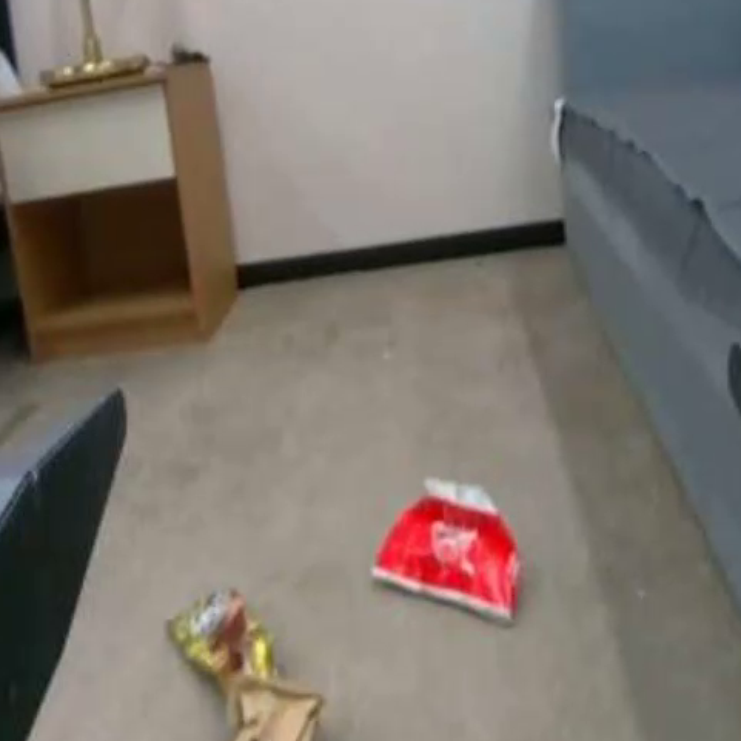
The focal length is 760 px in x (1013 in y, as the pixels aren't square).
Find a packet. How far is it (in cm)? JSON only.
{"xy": [452, 552], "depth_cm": 81.5}
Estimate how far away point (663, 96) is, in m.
1.207
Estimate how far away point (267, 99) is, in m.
1.845
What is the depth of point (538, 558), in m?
0.846
